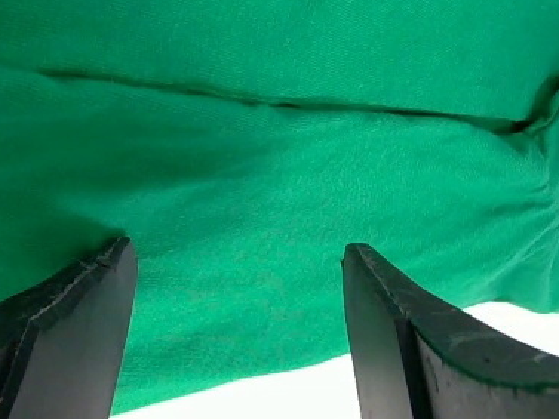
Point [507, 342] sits 85mm from the camera.
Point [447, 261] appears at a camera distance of 245mm.
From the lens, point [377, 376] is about 108mm away.
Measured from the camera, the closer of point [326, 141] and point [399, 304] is point [399, 304].
